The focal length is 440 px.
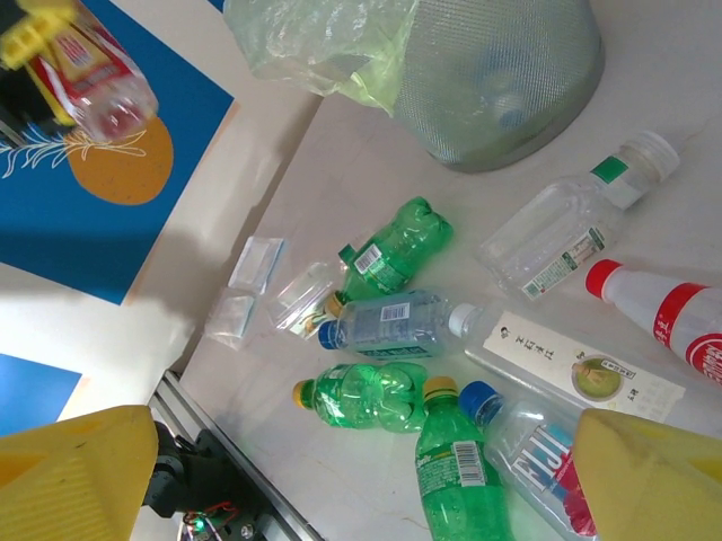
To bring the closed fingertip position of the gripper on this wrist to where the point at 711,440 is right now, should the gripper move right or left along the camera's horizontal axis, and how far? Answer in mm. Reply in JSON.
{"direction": "right", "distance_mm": 59}

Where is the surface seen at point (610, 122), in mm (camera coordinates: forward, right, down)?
(409, 235, -138)

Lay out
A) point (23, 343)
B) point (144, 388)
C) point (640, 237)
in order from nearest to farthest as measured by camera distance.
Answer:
point (640, 237), point (23, 343), point (144, 388)

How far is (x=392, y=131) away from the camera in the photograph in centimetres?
64.5

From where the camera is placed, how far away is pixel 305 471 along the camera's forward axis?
1.574 ft

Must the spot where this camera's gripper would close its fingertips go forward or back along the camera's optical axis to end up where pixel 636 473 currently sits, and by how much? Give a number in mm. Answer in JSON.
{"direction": "back", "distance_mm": 20}

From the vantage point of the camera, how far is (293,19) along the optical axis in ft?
1.034

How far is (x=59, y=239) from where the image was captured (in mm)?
663

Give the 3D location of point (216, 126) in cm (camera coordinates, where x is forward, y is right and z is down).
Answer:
(78.5, -25.4, -25.6)

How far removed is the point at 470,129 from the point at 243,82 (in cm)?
53.7

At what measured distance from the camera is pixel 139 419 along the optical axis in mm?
88

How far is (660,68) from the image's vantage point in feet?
1.306

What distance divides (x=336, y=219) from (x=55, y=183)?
0.420 meters

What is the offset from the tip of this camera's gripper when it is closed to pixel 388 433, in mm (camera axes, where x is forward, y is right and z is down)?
(336, 28, 125)

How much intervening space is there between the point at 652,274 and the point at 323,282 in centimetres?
32.6

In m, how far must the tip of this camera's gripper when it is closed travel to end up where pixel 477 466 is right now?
0.255

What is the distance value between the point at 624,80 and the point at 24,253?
2.585ft

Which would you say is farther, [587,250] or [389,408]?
[389,408]

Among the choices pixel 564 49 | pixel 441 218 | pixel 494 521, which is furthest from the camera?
pixel 441 218

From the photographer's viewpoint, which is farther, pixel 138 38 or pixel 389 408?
pixel 138 38

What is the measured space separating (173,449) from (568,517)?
0.416 meters

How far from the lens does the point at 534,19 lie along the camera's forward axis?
350mm

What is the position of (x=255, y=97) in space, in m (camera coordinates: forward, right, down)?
(0.821, -0.192, -0.322)

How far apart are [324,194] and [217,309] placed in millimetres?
273

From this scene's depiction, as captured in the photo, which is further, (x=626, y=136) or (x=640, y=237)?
(x=626, y=136)

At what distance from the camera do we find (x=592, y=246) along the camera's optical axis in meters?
0.348

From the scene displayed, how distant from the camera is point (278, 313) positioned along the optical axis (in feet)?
1.729
